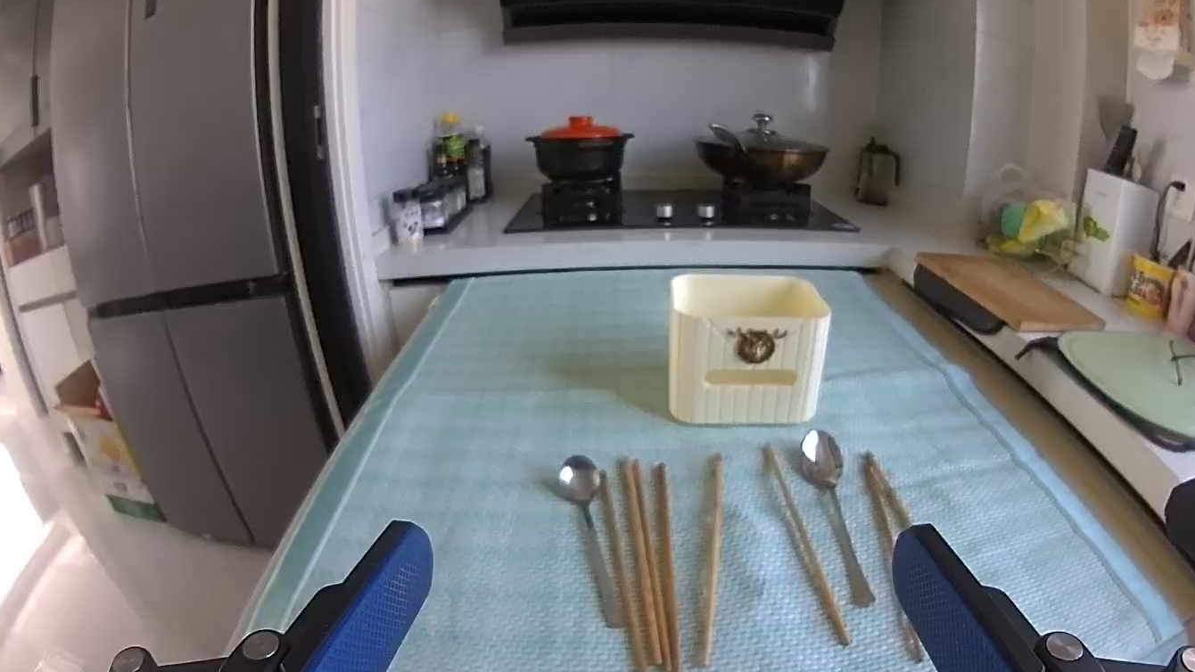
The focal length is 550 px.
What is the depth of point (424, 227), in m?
1.06
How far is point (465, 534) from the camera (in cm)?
43.3
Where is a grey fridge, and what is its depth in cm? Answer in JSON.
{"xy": [200, 189], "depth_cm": 77.6}
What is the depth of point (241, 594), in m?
1.11
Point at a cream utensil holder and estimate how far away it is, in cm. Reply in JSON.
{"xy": [745, 338], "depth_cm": 52.8}
